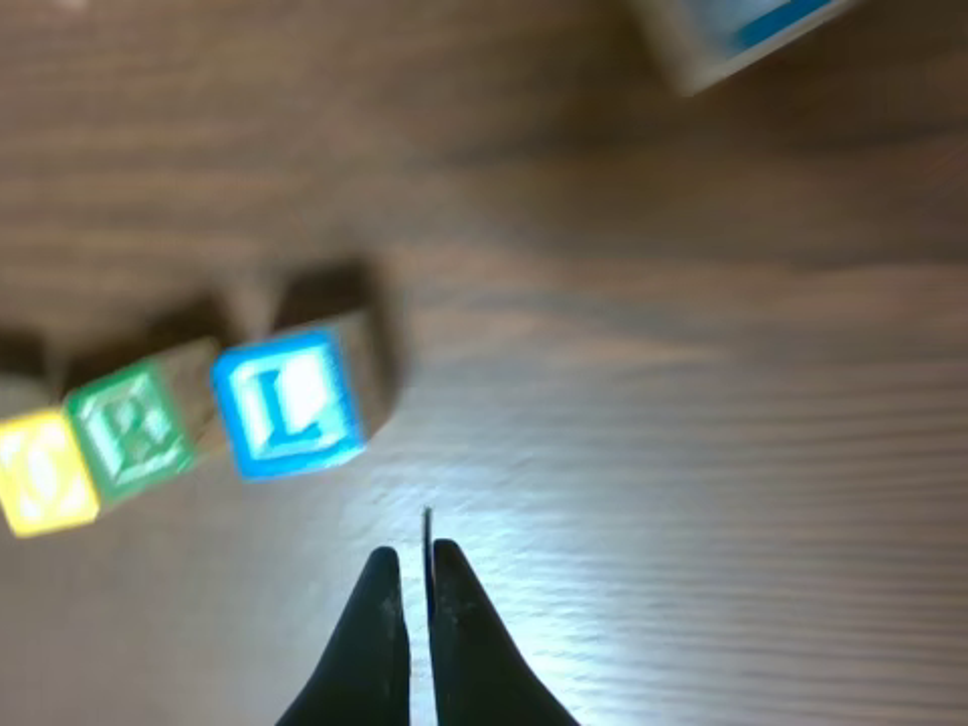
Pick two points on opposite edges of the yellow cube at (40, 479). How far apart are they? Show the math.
Real size ≈ 3.1 cm
Edge pixels: (18, 419), (59, 528)
Size in pixels = √((59 − 18)² + (528 − 419)²) = 116 px
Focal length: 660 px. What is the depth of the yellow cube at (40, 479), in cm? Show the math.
Depth = focal length × real size ÷ size in pixels = 660 × 3.1 ÷ 116 = 17.6 cm
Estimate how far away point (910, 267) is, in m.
0.140
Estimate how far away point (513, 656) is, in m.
0.064
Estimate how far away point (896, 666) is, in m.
0.157
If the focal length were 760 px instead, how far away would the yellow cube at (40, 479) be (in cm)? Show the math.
Depth = focal length × real size ÷ size in pixels = 760 × 3.1 ÷ 116 = 20.3 cm
